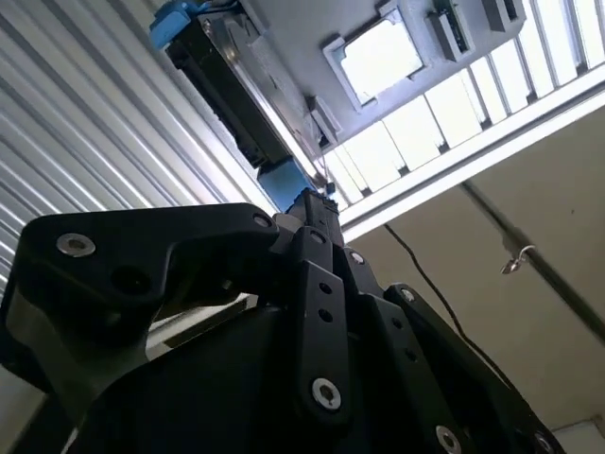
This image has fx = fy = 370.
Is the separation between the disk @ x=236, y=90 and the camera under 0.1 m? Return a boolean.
false
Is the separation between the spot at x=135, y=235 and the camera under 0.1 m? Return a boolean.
true
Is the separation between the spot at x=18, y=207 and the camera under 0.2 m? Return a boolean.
false
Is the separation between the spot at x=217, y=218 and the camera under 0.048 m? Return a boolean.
false
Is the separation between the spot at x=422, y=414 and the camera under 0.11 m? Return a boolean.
true
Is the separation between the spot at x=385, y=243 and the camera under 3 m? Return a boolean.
true
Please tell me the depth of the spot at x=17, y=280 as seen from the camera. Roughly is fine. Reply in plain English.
The spot at x=17, y=280 has a depth from the camera of 0.06 m.
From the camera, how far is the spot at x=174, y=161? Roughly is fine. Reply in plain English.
The spot at x=174, y=161 is at a depth of 0.34 m.
